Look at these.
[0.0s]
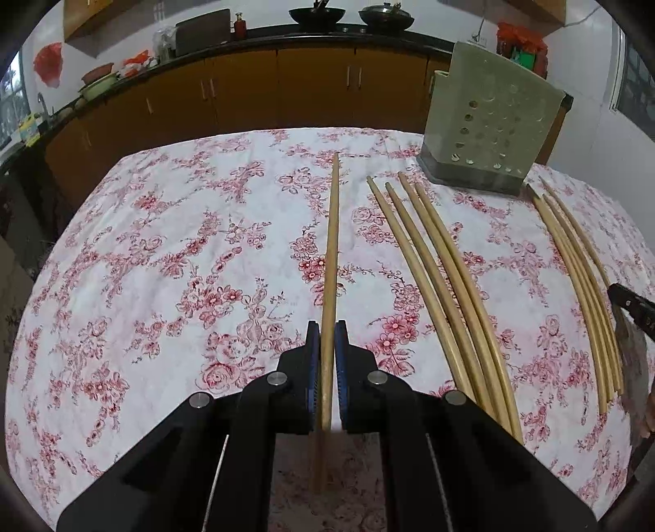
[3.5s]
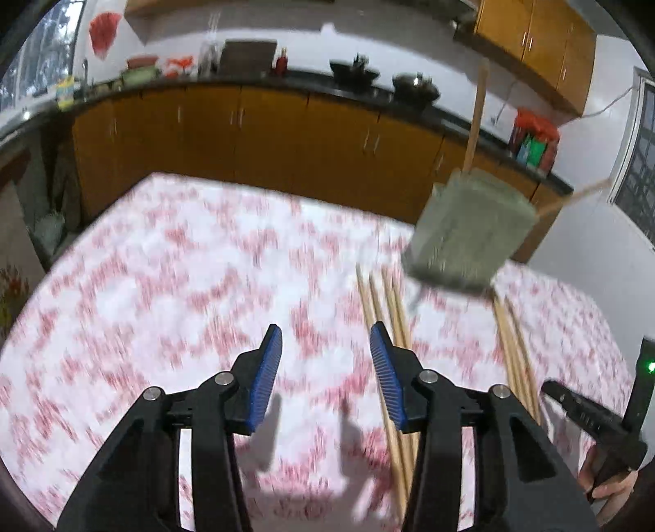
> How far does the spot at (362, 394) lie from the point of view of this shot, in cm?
18.6 cm
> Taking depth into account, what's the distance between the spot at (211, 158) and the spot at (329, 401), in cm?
157.4 cm
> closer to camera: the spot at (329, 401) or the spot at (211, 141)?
the spot at (329, 401)
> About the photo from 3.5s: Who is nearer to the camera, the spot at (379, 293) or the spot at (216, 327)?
the spot at (216, 327)
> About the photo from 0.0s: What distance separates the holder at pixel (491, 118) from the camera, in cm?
16.1 cm
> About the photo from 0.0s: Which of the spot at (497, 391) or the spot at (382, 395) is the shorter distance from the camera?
the spot at (382, 395)
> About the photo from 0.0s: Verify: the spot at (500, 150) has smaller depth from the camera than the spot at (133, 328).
no
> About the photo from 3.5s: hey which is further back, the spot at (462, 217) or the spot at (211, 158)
the spot at (211, 158)
